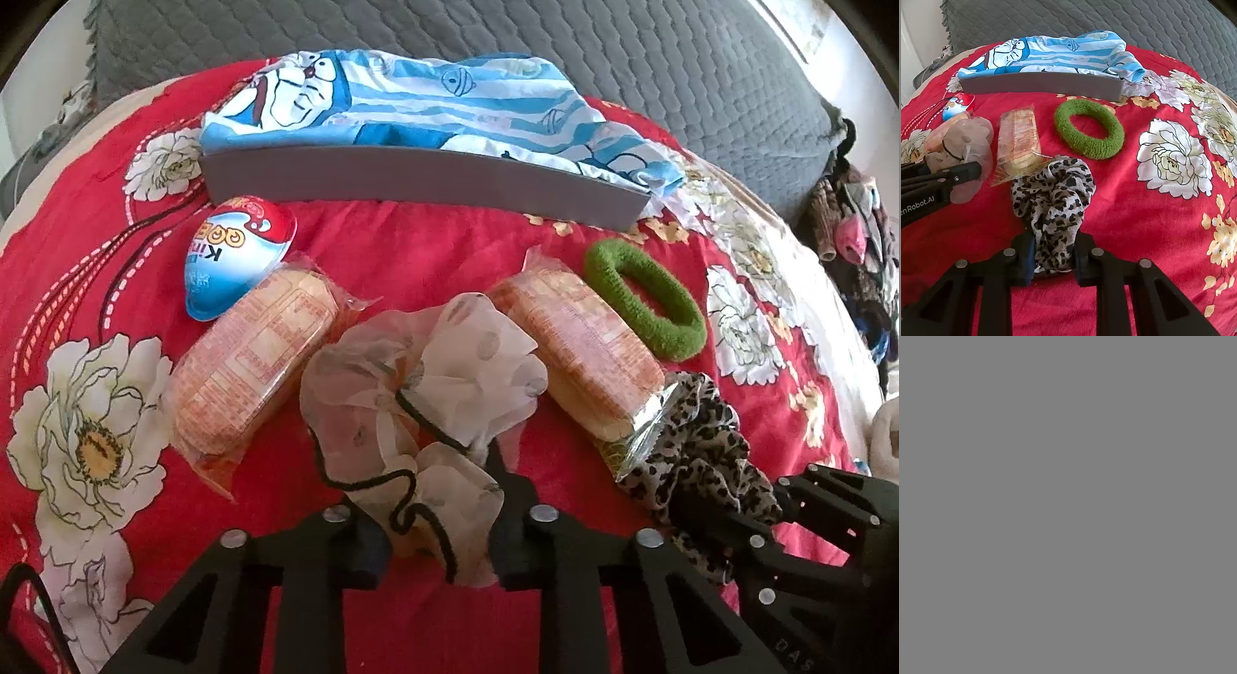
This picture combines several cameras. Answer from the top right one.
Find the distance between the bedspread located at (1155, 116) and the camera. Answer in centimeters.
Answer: Roughly 17.9 centimetres
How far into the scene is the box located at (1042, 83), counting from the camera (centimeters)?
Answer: Roughly 20.8 centimetres
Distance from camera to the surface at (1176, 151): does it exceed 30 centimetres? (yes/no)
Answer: No
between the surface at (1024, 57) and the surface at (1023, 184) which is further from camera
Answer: The surface at (1024, 57)
